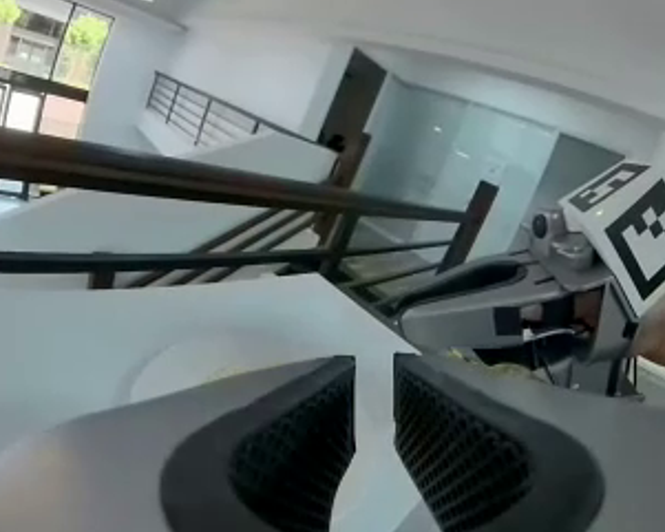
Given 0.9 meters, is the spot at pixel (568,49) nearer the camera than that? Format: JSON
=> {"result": false}
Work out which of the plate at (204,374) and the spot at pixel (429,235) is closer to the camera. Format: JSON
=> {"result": "plate at (204,374)"}
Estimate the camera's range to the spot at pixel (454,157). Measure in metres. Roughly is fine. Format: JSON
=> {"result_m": 4.2}
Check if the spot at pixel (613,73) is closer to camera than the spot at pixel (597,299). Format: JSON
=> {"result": false}
